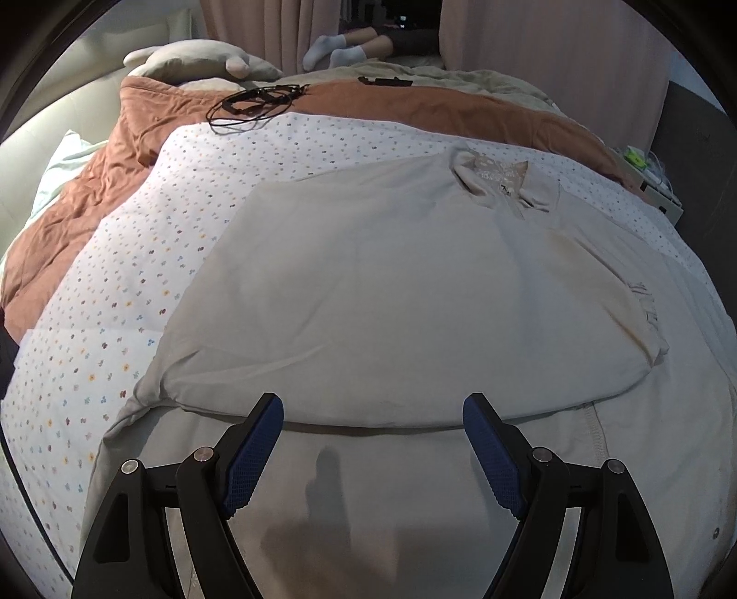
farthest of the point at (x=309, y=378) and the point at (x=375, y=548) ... The point at (x=309, y=378).
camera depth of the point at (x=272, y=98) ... 439 millimetres.
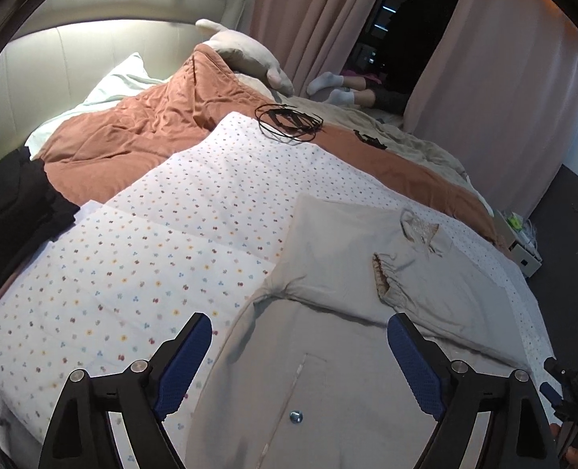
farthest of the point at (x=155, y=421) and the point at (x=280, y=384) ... The point at (x=280, y=384).
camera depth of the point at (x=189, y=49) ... 899 millimetres.
